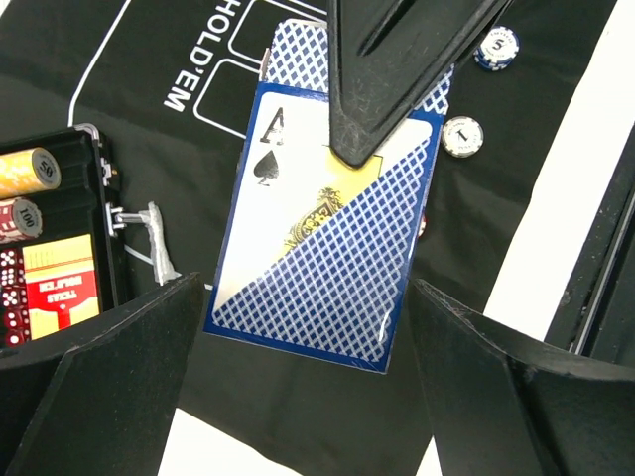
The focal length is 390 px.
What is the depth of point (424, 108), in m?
0.13
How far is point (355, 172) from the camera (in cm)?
13.0
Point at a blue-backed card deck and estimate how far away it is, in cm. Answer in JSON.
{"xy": [320, 235], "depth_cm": 13.0}
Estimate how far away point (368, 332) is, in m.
0.12
